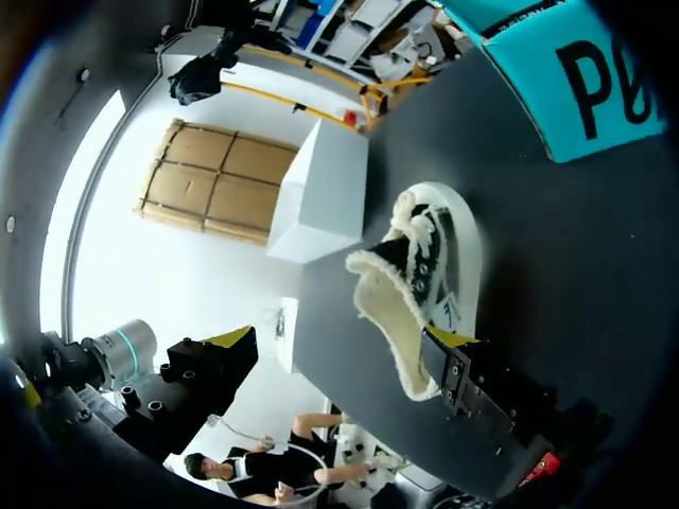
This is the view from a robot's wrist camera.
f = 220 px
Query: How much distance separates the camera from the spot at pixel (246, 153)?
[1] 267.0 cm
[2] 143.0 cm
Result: [2]
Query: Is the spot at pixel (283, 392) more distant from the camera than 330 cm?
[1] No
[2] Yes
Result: [1]
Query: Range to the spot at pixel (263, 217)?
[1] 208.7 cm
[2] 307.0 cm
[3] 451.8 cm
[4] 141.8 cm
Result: [4]
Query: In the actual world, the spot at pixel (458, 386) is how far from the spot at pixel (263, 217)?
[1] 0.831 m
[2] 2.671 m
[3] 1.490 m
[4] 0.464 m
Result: [3]
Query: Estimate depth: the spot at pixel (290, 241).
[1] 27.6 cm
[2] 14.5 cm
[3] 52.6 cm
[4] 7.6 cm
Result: [3]
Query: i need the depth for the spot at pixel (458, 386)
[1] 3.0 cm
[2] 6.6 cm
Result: [2]
